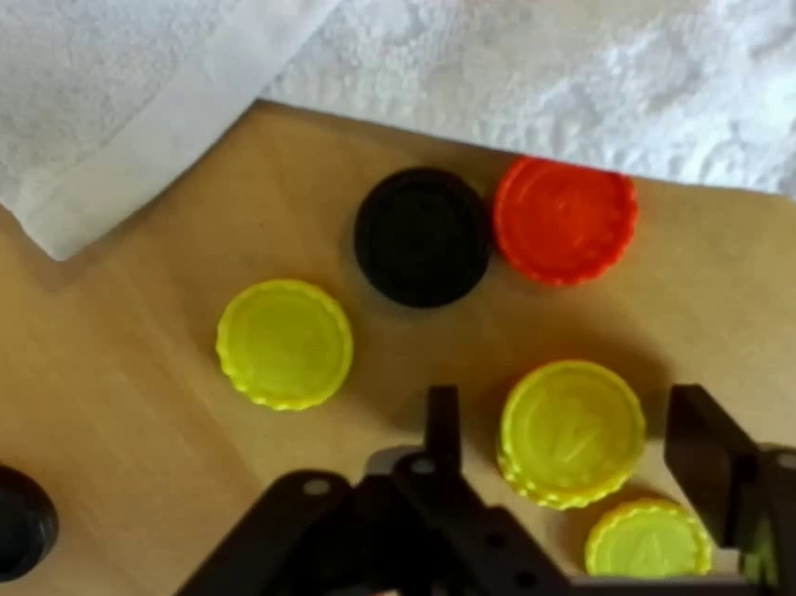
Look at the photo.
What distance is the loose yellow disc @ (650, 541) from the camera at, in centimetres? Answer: The loose yellow disc @ (650, 541) sits about 17.6cm away.
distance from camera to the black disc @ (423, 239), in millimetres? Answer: The depth is 154mm.
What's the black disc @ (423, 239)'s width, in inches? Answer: Looks like 1.2in.
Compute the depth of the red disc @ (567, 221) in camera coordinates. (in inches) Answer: The camera is 6.0in from the red disc @ (567, 221).
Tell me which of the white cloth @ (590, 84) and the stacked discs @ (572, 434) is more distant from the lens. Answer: The stacked discs, I'd say.
